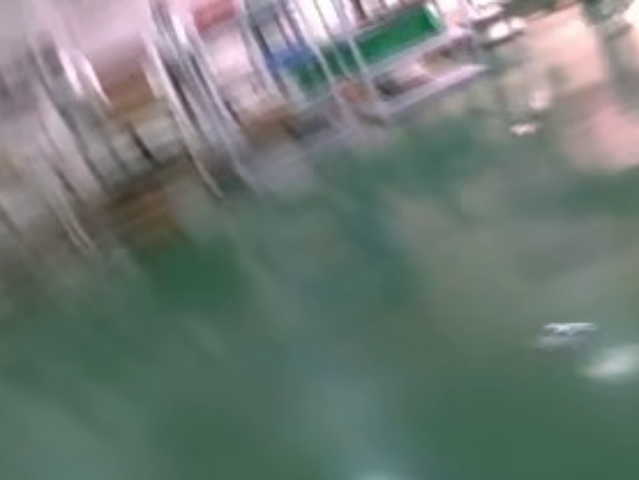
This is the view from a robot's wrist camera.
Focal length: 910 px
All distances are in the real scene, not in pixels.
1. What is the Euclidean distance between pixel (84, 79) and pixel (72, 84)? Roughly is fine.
Straight line: 8 centimetres.
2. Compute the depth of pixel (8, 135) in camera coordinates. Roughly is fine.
Roughly 622 centimetres from the viewpoint.
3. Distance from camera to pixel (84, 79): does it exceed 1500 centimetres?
No.
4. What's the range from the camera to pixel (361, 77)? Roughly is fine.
Roughly 655 centimetres.
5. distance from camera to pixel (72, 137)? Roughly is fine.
I'd say 629 centimetres.
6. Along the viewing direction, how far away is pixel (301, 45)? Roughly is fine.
Estimated at 644 centimetres.
